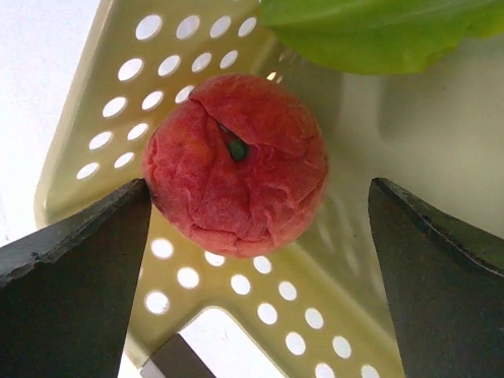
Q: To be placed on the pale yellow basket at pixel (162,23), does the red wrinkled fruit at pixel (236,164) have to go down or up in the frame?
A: up
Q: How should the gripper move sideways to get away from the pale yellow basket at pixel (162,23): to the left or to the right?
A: right
